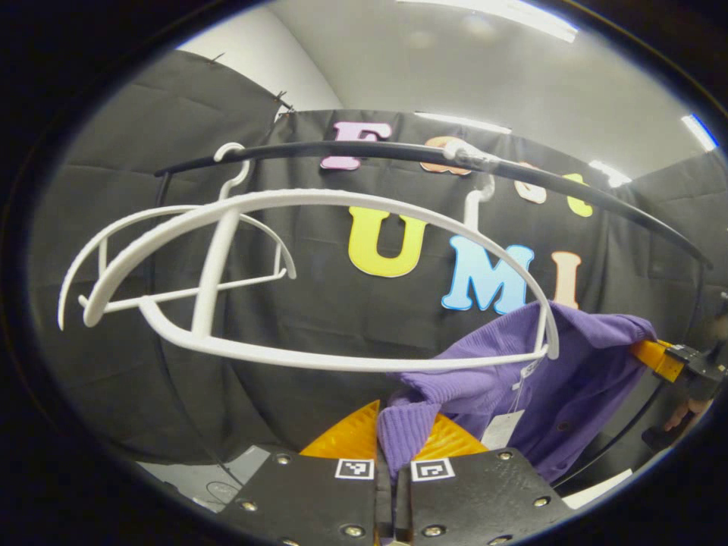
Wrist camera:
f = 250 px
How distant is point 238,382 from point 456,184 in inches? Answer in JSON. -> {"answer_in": 56.8}
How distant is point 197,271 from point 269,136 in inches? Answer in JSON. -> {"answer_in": 34.8}
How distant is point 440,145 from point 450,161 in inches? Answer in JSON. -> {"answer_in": 40.2}
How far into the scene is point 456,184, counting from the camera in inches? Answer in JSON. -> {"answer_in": 36.9}
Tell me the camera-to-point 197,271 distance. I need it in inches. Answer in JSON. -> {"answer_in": 32.5}
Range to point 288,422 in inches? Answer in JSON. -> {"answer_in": 37.1}
